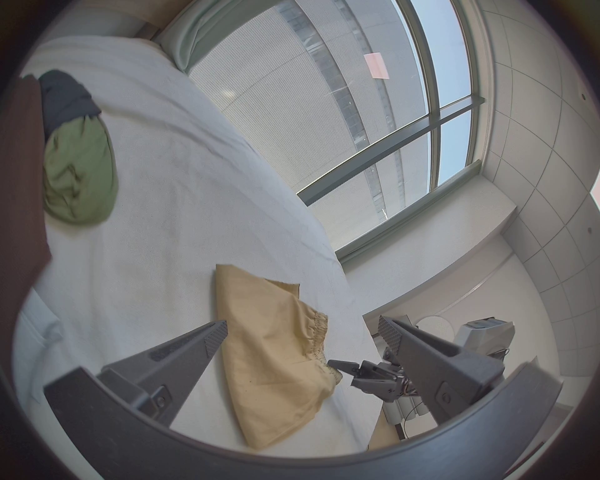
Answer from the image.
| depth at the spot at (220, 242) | 27.1 centimeters |
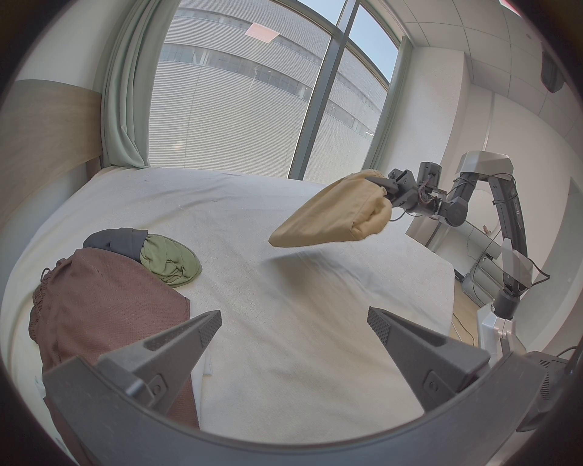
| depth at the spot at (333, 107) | 126.3 centimeters |
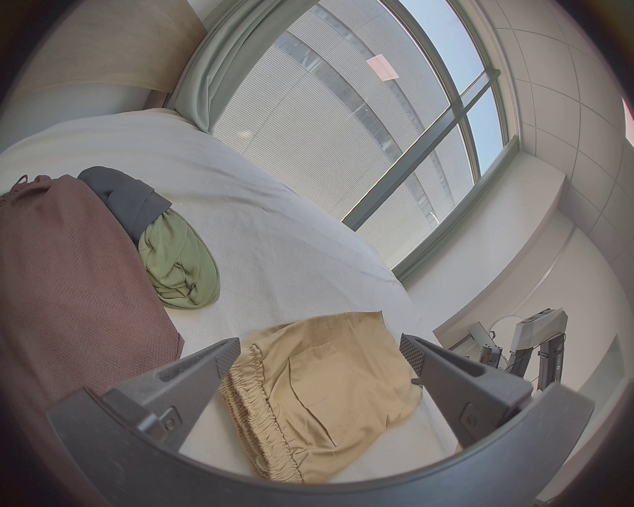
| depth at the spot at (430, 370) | 6.0 centimeters |
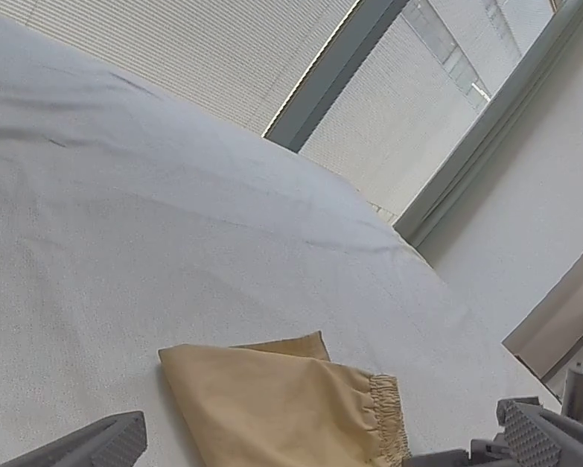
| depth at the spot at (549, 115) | 176.6 centimeters |
